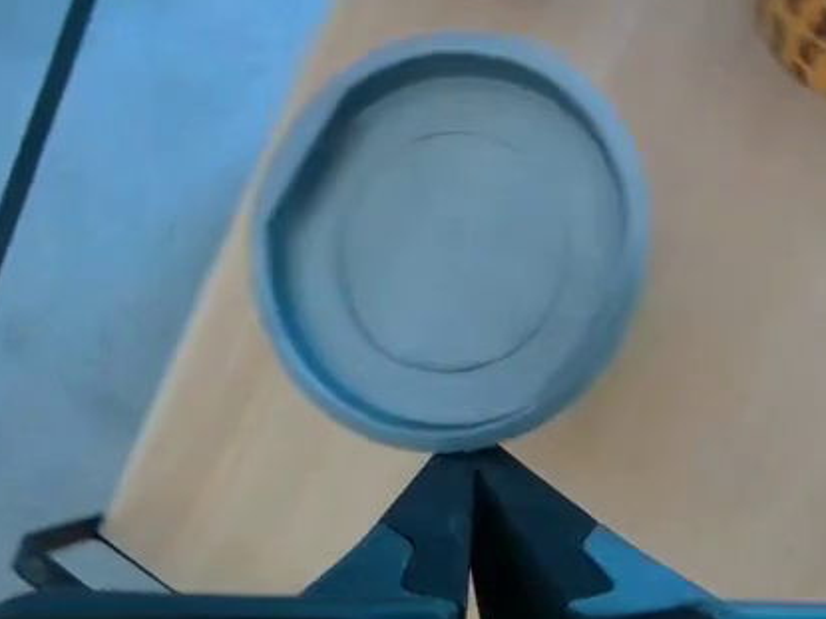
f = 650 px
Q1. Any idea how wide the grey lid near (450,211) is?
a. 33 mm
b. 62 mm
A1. b. 62 mm

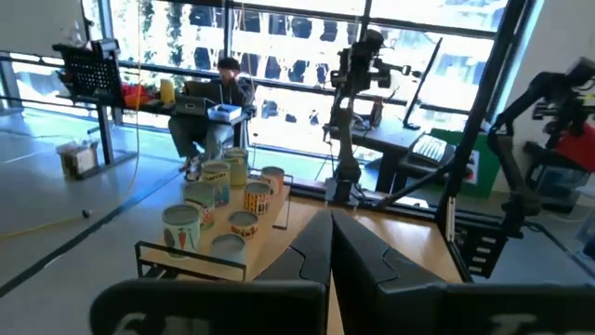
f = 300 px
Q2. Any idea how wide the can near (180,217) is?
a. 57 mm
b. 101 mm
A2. a. 57 mm

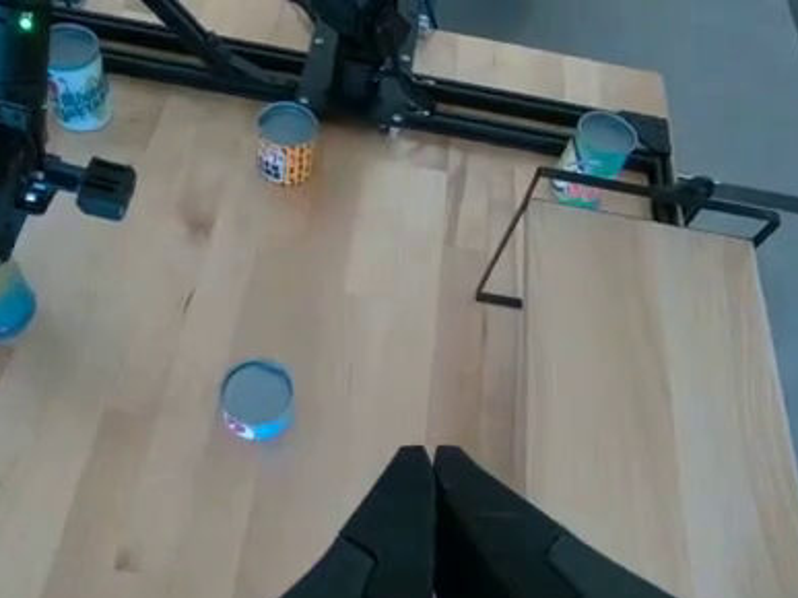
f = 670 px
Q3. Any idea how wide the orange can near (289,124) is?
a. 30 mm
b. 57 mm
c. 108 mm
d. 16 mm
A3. b. 57 mm

